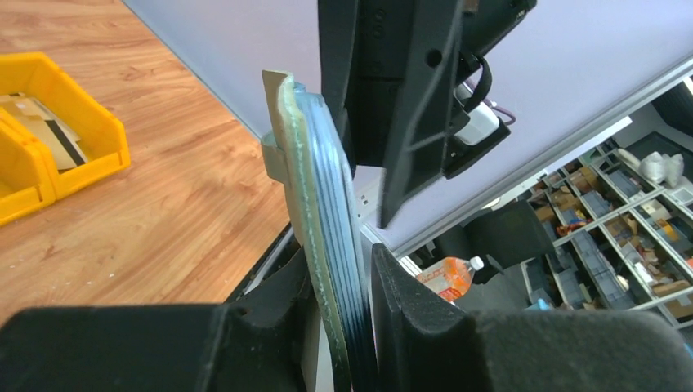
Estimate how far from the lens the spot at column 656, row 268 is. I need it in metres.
3.90

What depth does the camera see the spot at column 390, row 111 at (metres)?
0.19

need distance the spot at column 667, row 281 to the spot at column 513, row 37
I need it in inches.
174

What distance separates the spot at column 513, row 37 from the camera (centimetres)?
72

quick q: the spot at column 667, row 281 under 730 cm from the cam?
Yes

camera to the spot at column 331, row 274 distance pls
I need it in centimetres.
9

